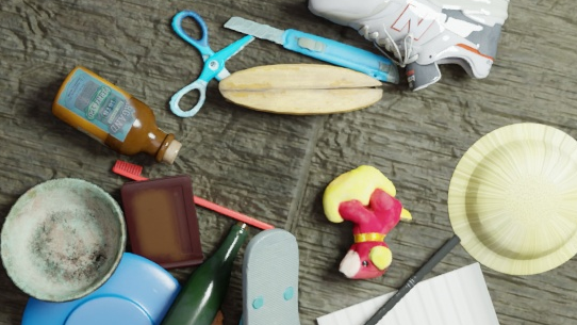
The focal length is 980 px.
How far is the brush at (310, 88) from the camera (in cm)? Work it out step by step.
Opposite edges: (219, 88), (381, 88)
Physical span across the line of sight: about 19.5 cm
Span in the image = 381 - 219 = 162 px
Depth = focal length * physical span / span in the image = 980 * 19.5 / 162 = 118.0 cm
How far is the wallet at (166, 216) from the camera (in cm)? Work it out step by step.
Opposite edges: (155, 179), (169, 269)
Physical span across the line of sight: about 11.3 cm
Span in the image = sqrt((169 - 155)^2 + (269 - 179)^2) = 91 px
Depth = focal length * physical span / span in the image = 980 * 11.3 / 91 = 121.7 cm
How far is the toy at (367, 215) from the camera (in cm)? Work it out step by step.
Opposite edges: (367, 165), (367, 280)
Physical span across the line of sight: about 13.9 cm
Span in the image = 280 - 165 = 115 px
Depth = focal length * physical span / span in the image = 980 * 13.9 / 115 = 118.5 cm
